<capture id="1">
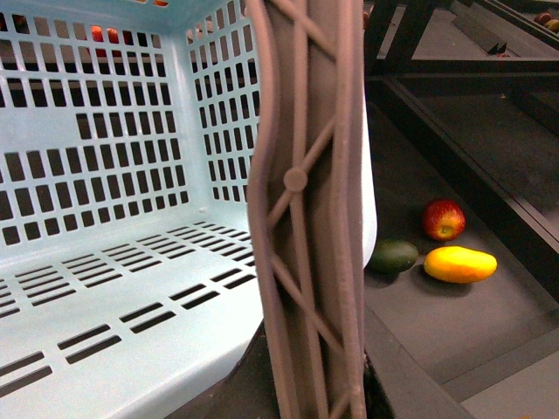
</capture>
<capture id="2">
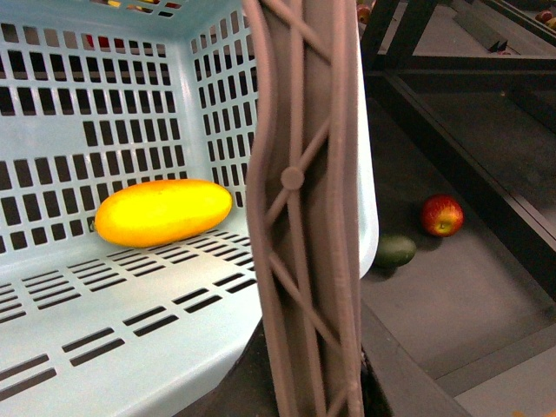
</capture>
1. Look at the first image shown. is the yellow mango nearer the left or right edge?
right
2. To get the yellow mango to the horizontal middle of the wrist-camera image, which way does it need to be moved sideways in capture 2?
right
